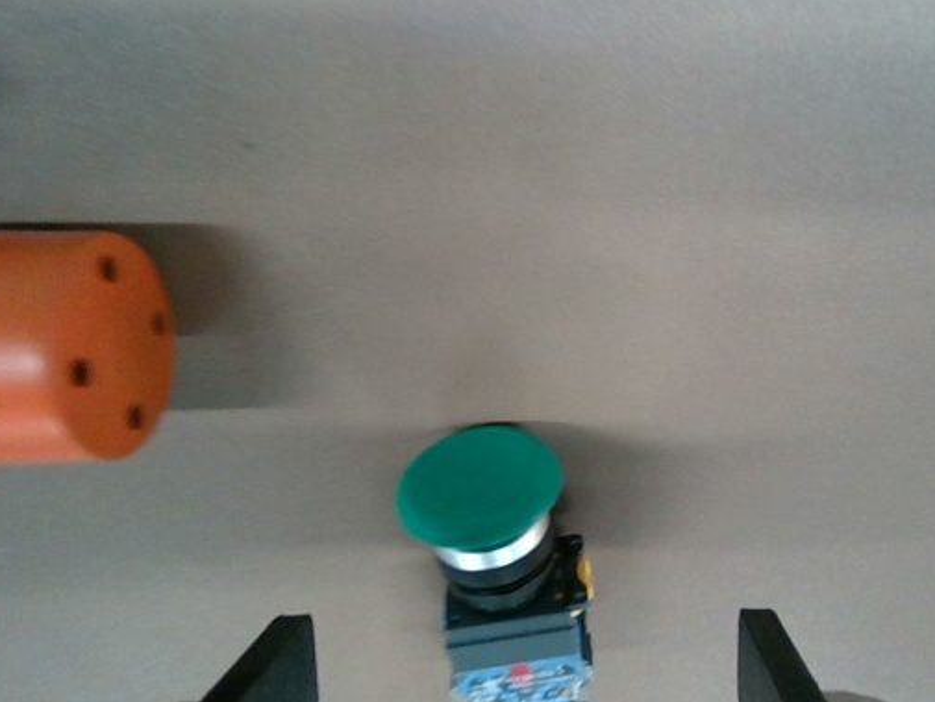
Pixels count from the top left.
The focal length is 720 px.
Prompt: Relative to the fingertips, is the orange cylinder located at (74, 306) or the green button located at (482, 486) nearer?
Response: The green button

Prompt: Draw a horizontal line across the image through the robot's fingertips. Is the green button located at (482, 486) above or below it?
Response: Above

